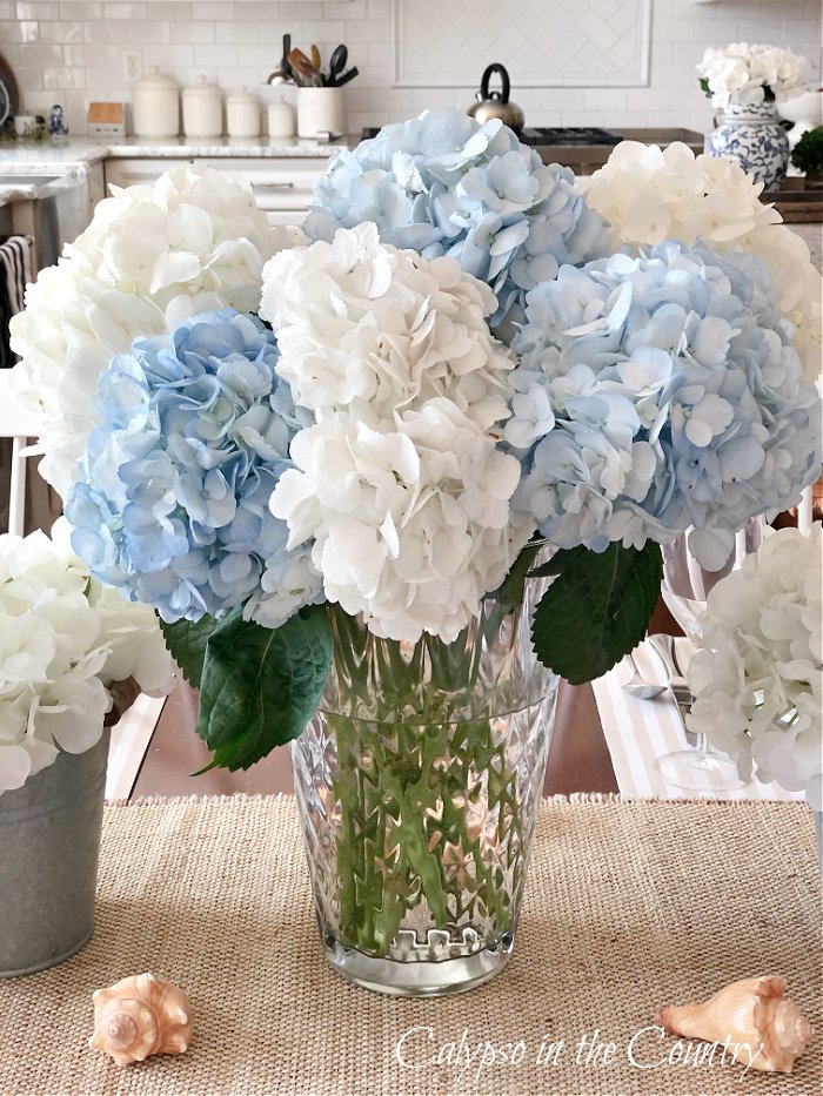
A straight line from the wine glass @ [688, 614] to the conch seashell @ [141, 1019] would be 0.65 m long.
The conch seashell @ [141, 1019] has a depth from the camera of 1.40 m.
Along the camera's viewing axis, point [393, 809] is 1.41 m out.
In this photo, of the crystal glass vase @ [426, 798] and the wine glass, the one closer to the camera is the crystal glass vase.
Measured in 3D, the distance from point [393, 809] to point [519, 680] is 0.13 m.
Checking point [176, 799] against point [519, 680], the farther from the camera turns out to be point [176, 799].
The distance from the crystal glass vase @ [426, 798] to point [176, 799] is 0.39 m.
